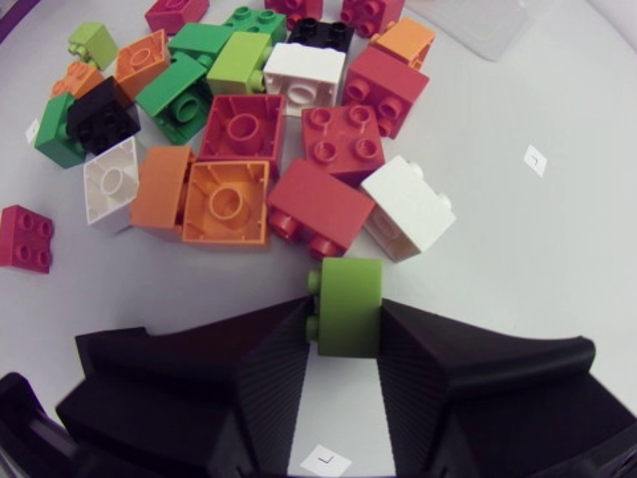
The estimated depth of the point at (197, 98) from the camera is 12.2 cm.
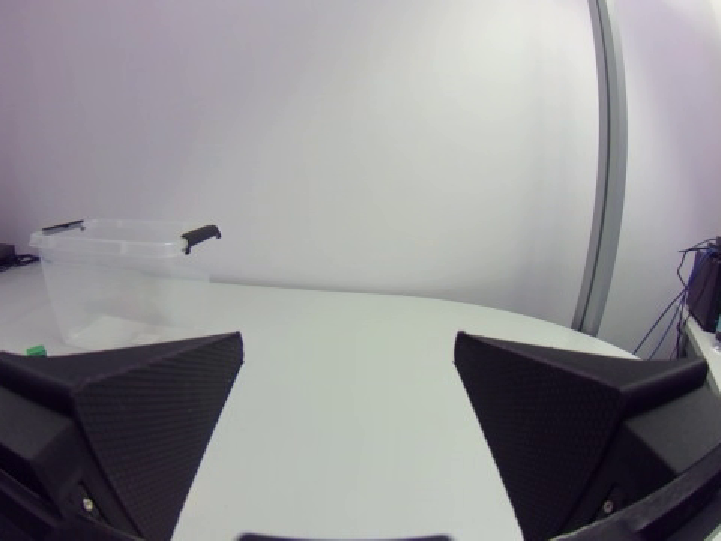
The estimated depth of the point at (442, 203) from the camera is 78.4 cm.
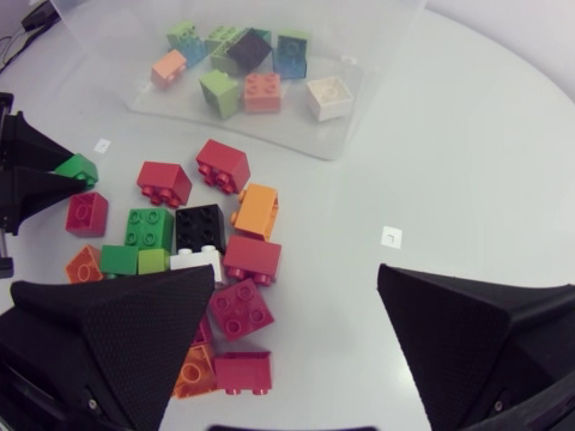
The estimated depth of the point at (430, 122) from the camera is 23.6 cm.
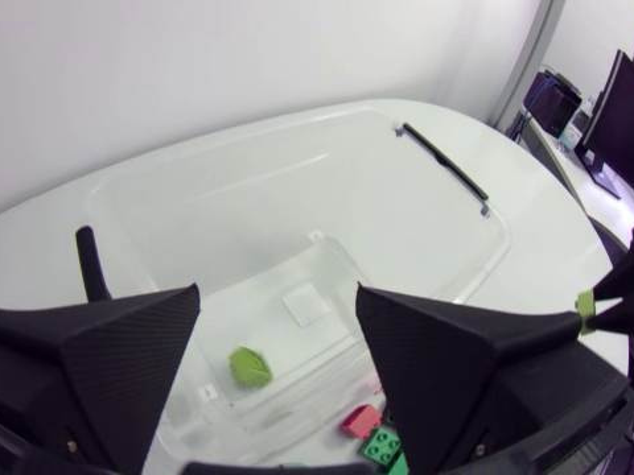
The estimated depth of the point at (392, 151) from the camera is 28.1 cm.
